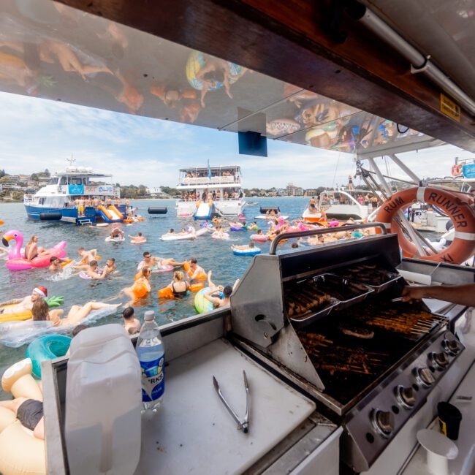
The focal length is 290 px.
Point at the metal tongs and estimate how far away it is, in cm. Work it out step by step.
Location: (234, 416)
Endpoints: (213, 375), (247, 432)
Span in pixels = sqrt((247 - 213)^2 + (432 - 375)^2) = 66 px
Real span ≈ 15.2 cm
Distance from the camera = focal length * real span / span in pixels = 290 * 15.2 / 66 = 66.8 cm
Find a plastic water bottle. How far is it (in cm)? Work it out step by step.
Location: (151, 362)
Endpoints: (149, 310), (153, 411)
Span in pixels = sqrt((153 - 149)^2 + (411 - 310)^2) = 101 px
Real span ≈ 25.3 cm
Distance from the camera = focal length * real span / span in pixels = 290 * 25.3 / 101 = 72.6 cm
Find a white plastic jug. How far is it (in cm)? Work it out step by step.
Location: (102, 403)
Endpoints: (102, 473), (104, 325)
Span in pixels = sqrt((104 - 102)^2 + (473 - 325)^2) = 148 px
Real span ≈ 27.8 cm
Distance from the camera = focal length * real span / span in pixels = 290 * 27.8 / 148 = 54.5 cm
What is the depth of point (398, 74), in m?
0.99
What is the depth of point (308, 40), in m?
0.73
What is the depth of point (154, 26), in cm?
63.9
